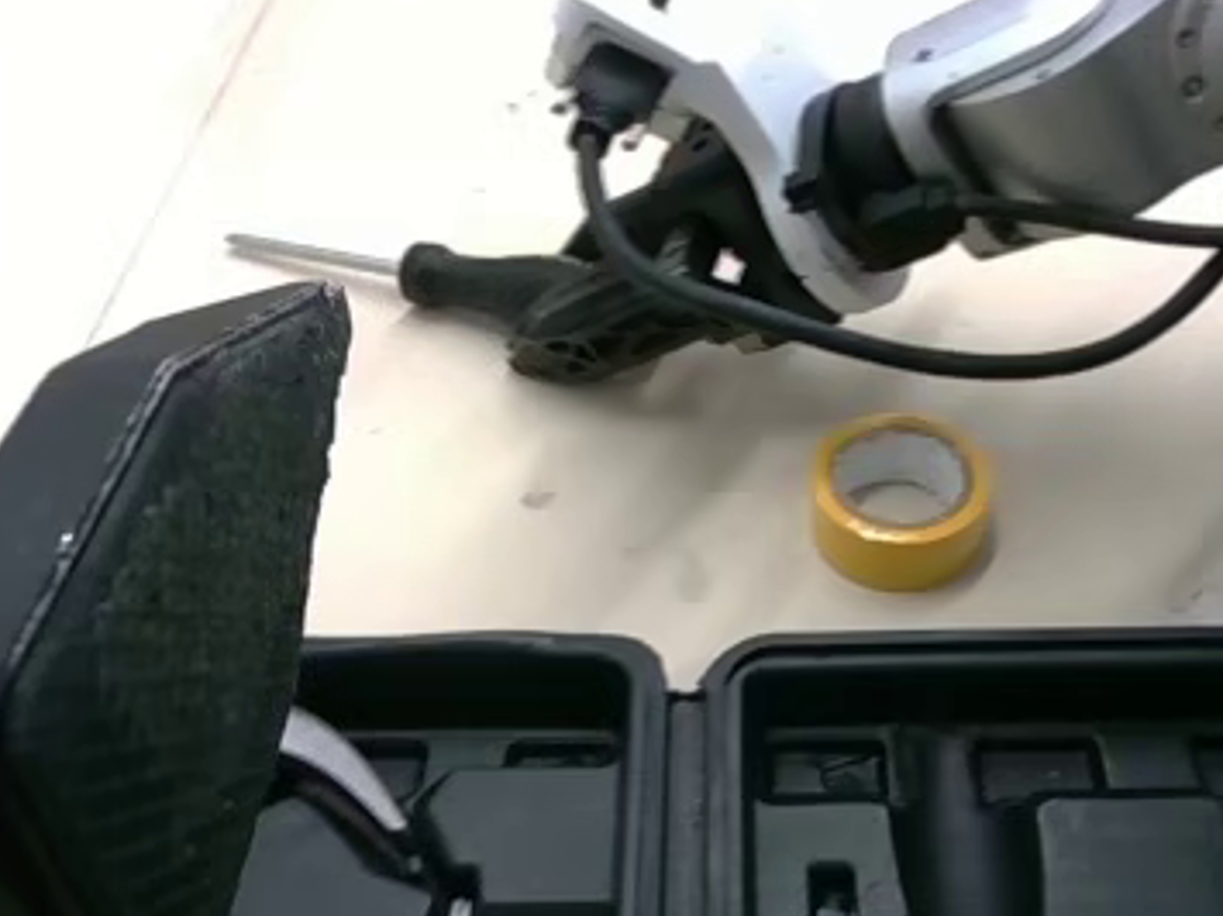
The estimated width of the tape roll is 5 cm.
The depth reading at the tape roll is 35 cm.
